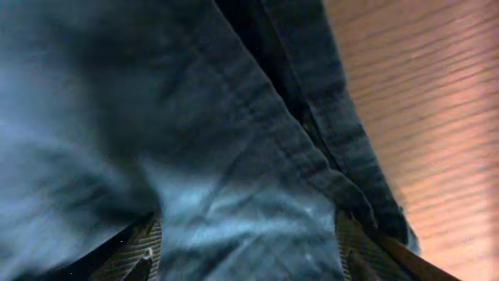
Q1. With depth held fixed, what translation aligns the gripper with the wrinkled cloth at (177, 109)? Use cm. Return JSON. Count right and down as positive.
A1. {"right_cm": -2.6, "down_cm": -4.2}

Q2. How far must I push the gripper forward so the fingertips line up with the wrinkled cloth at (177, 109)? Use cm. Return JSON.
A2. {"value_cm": 1.9}

